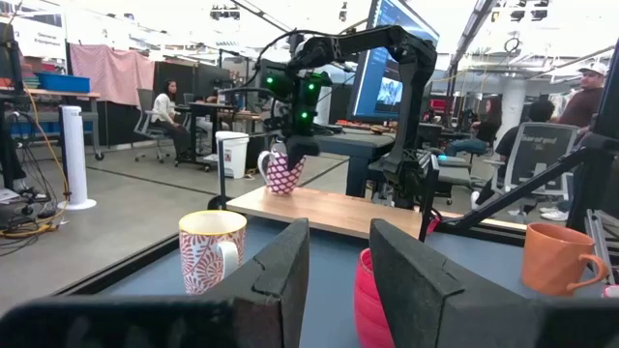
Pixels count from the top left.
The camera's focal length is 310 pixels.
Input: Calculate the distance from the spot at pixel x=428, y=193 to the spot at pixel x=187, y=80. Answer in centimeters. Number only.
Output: 454.6
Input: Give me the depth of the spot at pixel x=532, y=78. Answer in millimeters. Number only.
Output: 4132
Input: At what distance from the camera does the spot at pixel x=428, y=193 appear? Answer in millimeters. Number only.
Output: 621
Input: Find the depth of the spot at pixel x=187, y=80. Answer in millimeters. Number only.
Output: 4444
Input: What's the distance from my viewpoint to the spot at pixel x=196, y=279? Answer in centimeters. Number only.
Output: 37.4
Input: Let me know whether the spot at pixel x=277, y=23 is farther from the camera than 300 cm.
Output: yep
